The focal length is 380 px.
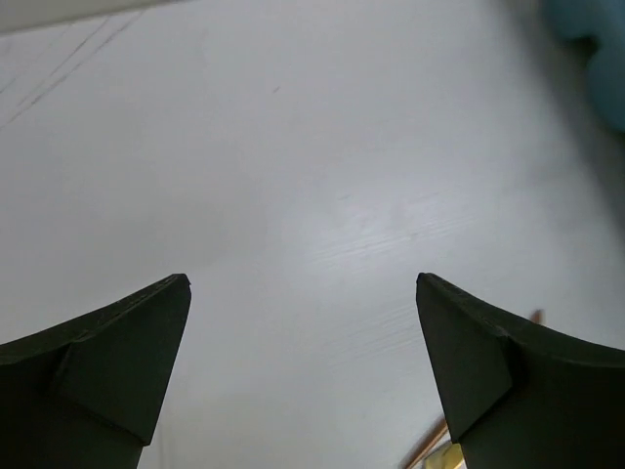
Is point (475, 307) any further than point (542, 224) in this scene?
No

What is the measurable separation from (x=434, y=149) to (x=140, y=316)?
1.219 feet

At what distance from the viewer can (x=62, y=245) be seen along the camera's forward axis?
36.3 cm

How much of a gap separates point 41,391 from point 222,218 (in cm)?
31.6

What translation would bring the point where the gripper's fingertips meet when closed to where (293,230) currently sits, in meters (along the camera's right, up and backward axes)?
(-0.016, 0.026, -0.234)

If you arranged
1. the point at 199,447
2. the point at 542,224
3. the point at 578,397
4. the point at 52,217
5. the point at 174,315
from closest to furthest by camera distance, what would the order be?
the point at 578,397 → the point at 174,315 → the point at 199,447 → the point at 52,217 → the point at 542,224

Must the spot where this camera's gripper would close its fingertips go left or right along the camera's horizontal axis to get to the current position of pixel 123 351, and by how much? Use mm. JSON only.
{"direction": "left", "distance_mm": 45}

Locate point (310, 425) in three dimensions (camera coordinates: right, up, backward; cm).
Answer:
(-0.5, -17.0, -34.9)

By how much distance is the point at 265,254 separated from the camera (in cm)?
37.6

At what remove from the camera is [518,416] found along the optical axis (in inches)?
2.99

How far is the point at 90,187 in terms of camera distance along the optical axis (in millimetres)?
376

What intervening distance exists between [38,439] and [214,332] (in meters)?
0.295

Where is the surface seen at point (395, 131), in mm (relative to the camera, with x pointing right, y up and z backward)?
(87, 118, -413)

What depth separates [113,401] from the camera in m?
0.095

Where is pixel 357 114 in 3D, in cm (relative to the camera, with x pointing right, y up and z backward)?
(4.6, 13.6, -41.4)

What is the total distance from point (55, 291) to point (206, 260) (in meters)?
0.142

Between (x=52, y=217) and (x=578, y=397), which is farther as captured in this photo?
(x=52, y=217)

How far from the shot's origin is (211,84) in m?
0.407

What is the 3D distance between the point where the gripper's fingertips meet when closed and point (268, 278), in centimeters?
22.7

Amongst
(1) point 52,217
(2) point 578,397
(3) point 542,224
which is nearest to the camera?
(2) point 578,397

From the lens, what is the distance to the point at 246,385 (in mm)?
351

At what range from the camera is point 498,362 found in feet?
0.274

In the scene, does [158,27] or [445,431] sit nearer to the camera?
[445,431]

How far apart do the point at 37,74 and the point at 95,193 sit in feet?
0.482

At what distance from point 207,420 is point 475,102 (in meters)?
0.431

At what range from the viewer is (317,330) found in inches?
14.42

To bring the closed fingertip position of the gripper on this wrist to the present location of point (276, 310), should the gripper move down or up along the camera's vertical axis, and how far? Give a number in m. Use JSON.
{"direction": "down", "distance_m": 0.051}
